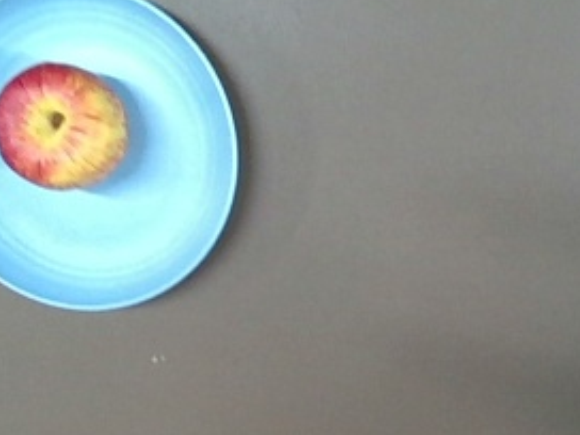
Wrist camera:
Q: What's the depth to the plate at (143, 224)?
[A] 293 mm [B] 985 mm [C] 537 mm
A: C
Q: What's the depth to point (352, 109)?
[A] 522 mm [B] 3013 mm [C] 1680 mm [D] 937 mm
A: A
Q: What's the depth to point (444, 235)?
[A] 289 mm [B] 962 mm [C] 159 mm [D] 527 mm
A: D
Q: What's the depth to the apple at (56, 126)?
[A] 1024 mm [B] 108 mm [C] 484 mm [D] 229 mm
A: C
Q: What's the depth to point (299, 116)?
[A] 175 mm [B] 304 mm [C] 101 mm [D] 526 mm
A: D
Q: What's the depth to point (440, 79)?
[A] 186 mm [B] 309 mm [C] 514 mm [D] 854 mm
A: C
Q: Find the depth of point (111, 331).
[A] 562 mm [B] 1190 mm
A: A
